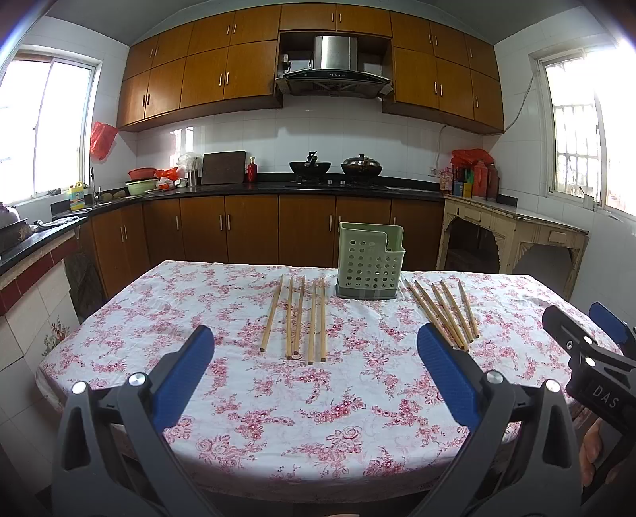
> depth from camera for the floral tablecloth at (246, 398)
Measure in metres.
0.244
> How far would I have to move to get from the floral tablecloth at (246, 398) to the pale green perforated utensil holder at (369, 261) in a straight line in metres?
0.322
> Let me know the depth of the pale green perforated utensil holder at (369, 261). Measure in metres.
0.456
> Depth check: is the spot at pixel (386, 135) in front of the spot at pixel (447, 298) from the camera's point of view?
no
